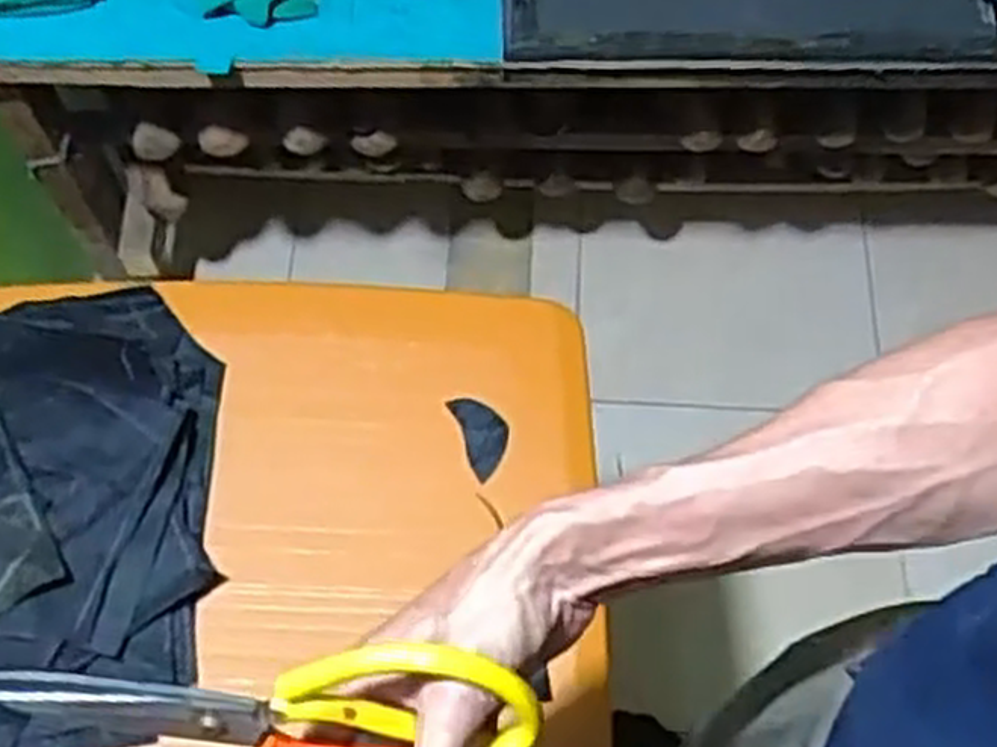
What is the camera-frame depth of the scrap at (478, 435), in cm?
74.8
